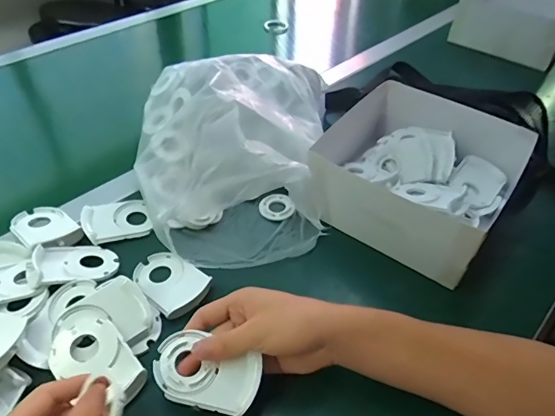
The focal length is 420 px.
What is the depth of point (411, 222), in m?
0.475
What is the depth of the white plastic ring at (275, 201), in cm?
52.4
